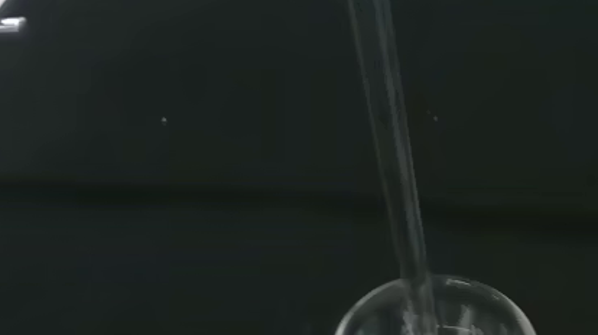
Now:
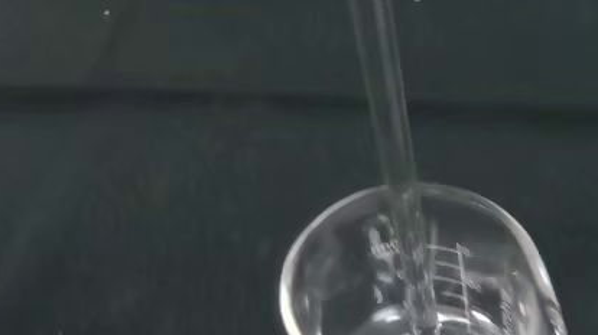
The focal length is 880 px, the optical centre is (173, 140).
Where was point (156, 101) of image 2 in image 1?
[210, 199]
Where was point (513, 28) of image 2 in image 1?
[518, 144]
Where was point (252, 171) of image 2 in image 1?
[295, 262]
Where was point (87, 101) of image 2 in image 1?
[149, 198]
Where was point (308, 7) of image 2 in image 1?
[341, 121]
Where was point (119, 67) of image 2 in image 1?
[176, 168]
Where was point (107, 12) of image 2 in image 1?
[164, 120]
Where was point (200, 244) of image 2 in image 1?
[251, 325]
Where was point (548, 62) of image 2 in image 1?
[548, 175]
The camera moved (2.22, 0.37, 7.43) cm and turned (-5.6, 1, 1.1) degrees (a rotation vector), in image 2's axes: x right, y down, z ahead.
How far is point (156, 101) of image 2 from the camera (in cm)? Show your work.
Match in image 1: (210, 199)
Lens distortion: small
Corrected for the turn = (210, 199) rotated by (5.6, -1, -1.1) degrees = (195, 112)
Parallax in x = 195 - 156 = 39 px
Pixels from centre = 195 - 173 = 22 px
Depth = (focal length × move right - pixels from centre × move ahead) / parallax = (880 × 2.22 - 22 × 7.43) / 39 = (1953.6 - 163.46) / 39 = 1790.14 / 39 = 45.9 cm
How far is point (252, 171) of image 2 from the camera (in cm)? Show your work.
Match in image 1: (295, 262)
Lens distortion: small
Corrected for the turn = (295, 262) rotated by (5.6, -1, -1.1) degrees = (280, 173)
Parallax in x = 280 - 252 = 28 px
Pixels from centre = 280 - 173 = 107 px
Depth = (focal length × move right - pixels from centre × move ahead) / parallax = (880 × 2.22 - 107 × 7.43) / 28 = (1953.6 - 795.01) / 28 = 1158.59 / 28 = 41.4 cm
